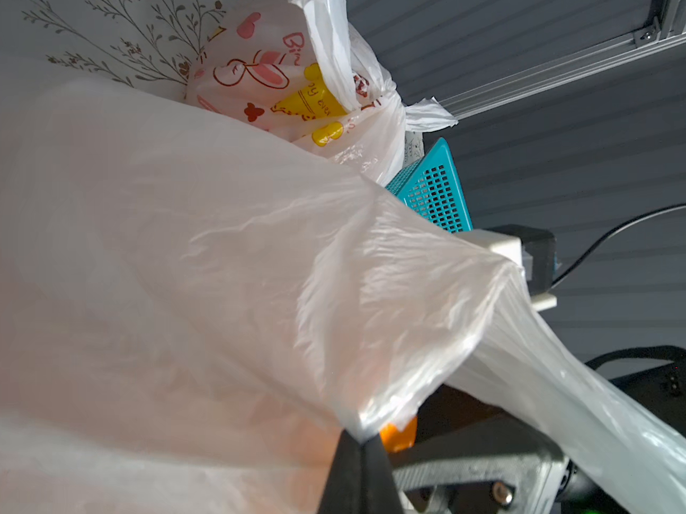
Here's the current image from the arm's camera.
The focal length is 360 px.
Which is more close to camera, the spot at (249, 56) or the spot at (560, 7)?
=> the spot at (249, 56)
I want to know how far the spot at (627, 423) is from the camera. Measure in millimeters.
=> 118 mm
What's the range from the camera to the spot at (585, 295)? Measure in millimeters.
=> 648 mm
